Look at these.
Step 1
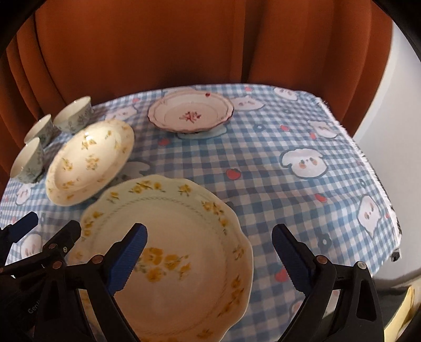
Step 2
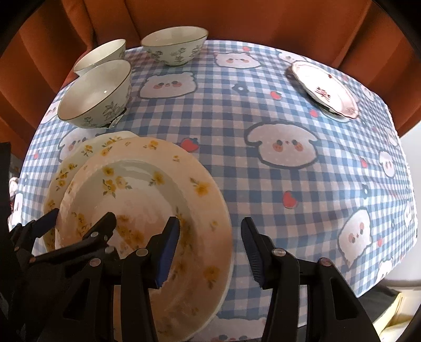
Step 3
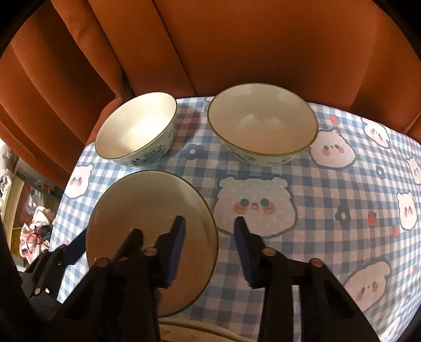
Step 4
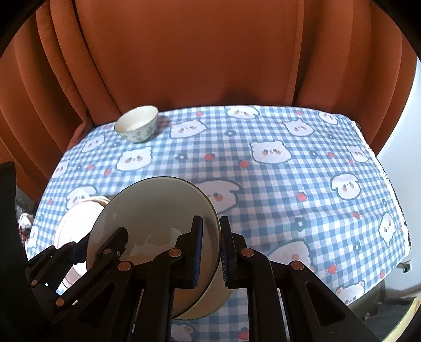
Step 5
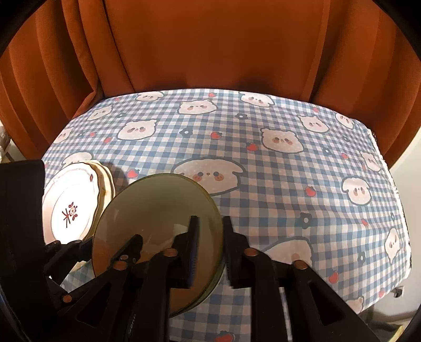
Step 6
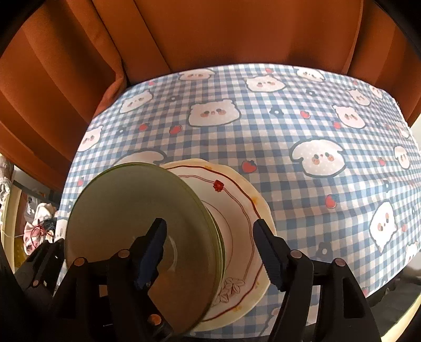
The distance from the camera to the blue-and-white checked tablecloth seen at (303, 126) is 262 millimetres.
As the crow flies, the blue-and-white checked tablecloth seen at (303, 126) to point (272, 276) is 283 millimetres.
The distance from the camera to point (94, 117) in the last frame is 388 millimetres.
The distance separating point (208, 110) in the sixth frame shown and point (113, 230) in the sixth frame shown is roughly 277 millimetres.
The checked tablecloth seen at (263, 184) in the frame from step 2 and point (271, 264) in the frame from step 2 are 130 millimetres apart.
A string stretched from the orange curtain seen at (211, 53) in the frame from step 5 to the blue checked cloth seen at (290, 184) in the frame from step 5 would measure 406 millimetres.
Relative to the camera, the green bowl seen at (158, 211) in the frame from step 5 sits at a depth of 161 millimetres.
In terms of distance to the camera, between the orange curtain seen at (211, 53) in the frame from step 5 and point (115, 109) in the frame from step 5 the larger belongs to point (115, 109) in the frame from step 5.
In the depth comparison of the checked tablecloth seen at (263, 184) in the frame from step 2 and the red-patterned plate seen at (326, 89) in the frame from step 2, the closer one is the checked tablecloth.
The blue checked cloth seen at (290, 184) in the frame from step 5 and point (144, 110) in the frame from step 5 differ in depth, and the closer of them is the blue checked cloth seen at (290, 184) in the frame from step 5.
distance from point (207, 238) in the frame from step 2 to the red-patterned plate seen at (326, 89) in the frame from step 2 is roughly 405 millimetres
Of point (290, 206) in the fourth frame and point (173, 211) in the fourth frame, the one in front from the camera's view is point (173, 211) in the fourth frame.
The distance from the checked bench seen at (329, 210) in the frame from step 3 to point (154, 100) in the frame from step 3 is 289 millimetres.
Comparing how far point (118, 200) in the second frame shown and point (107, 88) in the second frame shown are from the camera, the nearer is point (118, 200) in the second frame shown.
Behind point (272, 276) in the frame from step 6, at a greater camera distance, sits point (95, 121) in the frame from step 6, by 301 millimetres.
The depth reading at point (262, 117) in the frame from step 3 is 204 millimetres.
